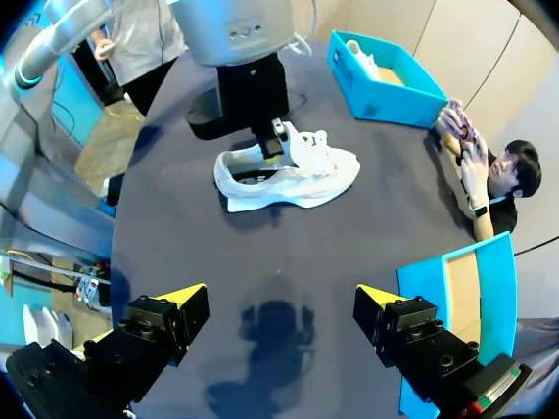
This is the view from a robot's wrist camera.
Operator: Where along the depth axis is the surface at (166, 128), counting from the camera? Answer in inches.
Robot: 20
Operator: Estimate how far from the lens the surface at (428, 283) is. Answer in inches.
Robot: 10
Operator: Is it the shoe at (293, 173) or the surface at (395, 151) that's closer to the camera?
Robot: shoe at (293, 173)
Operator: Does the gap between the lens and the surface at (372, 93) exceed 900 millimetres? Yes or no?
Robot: No
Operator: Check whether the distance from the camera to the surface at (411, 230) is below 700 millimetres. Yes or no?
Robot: Yes
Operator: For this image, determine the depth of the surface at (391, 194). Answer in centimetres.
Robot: 43
